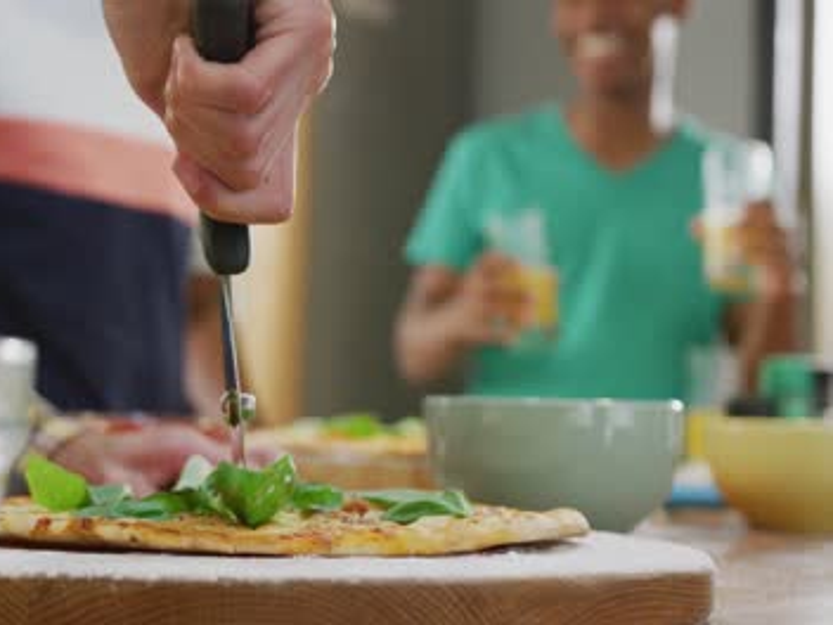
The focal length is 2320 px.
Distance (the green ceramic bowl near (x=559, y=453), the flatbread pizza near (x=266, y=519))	0.7ft
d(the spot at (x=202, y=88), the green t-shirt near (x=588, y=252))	4.4ft
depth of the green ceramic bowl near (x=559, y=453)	4.3ft
